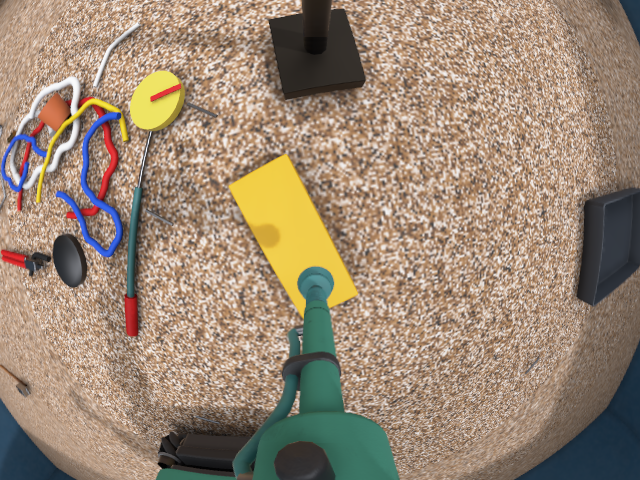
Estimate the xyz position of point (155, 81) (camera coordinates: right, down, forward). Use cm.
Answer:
(-27.1, -26.2, 31.0)

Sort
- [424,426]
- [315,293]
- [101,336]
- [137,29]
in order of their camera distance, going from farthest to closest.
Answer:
[424,426], [101,336], [137,29], [315,293]

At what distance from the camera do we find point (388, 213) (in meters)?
0.402

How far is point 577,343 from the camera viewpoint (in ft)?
1.659

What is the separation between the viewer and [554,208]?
0.409 metres

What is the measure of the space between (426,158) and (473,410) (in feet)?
2.191

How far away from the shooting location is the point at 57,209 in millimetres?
374

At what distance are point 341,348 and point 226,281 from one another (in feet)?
0.787

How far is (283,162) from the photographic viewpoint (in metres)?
0.323

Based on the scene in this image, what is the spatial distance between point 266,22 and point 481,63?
1.321ft

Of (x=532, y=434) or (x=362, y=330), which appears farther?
(x=532, y=434)

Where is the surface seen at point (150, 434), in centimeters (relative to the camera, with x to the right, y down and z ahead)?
(-52.3, 60.0, 51.6)

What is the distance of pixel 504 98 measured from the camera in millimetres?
361

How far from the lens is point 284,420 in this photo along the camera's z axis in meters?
0.063

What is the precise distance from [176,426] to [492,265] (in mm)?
865

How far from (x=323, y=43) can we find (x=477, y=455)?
1.245 meters

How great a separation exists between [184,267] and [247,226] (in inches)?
5.56

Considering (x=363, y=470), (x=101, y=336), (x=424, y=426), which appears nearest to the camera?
(x=363, y=470)

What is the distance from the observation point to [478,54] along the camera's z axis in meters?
0.342

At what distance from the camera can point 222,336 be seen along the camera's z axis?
439 millimetres

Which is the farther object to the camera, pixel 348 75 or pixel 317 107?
pixel 317 107

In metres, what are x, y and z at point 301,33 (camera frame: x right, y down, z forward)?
(-0.027, -0.305, 0.297)

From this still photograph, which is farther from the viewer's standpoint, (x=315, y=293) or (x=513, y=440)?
(x=513, y=440)
